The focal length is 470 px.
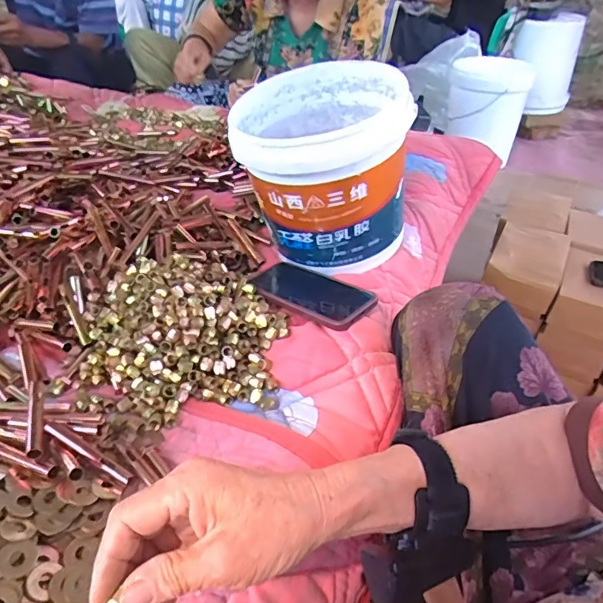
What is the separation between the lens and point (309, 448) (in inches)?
16.72

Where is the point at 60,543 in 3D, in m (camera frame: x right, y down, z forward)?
(-0.179, 0.180, 0.353)

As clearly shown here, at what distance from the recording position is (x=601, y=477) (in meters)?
0.289

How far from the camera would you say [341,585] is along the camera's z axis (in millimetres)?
386

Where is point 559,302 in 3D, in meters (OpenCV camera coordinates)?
(0.504, 0.002, 0.927)

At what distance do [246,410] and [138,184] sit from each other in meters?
0.452

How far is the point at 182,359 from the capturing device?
1.572 feet

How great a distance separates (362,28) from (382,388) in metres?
1.038

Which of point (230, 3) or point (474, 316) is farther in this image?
point (230, 3)

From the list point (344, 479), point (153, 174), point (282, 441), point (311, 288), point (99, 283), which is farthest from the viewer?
point (153, 174)

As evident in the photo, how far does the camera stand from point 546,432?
317 millimetres

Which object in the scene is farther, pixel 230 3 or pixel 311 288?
pixel 230 3

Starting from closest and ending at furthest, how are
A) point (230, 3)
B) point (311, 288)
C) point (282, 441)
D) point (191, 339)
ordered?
point (282, 441), point (191, 339), point (311, 288), point (230, 3)

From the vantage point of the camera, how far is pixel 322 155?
0.493 meters

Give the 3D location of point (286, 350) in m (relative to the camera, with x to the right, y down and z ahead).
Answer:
(-0.015, 0.052, 0.502)

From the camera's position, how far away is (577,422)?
0.323m

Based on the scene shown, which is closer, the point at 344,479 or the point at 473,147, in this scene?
the point at 344,479

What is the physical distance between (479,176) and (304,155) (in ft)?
1.844

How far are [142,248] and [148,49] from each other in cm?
185.8

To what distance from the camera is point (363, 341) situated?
50.2cm

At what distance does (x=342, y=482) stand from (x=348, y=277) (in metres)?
0.363

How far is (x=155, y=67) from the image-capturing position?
2109 millimetres

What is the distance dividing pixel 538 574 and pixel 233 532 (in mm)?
291
